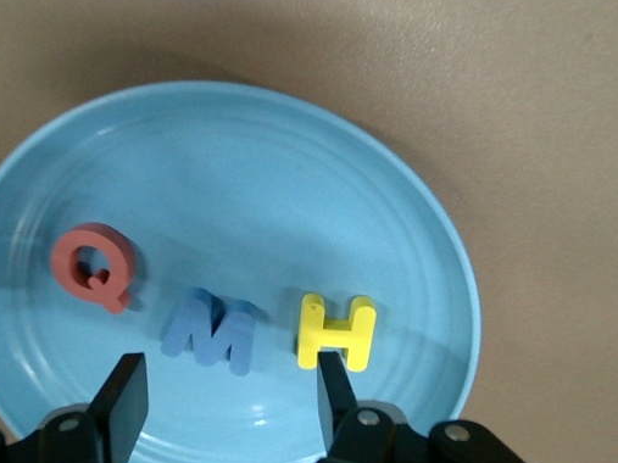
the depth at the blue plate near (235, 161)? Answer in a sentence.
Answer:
It's 0.173 metres away.
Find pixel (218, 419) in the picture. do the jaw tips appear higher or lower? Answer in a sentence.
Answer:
The jaw tips are higher in the picture.
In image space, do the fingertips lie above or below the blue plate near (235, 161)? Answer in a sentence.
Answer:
The fingertips appear below the blue plate near (235, 161) in the camera image.
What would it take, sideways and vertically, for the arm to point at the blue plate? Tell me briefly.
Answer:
0.001 metres right and 0.072 metres up, roughly.
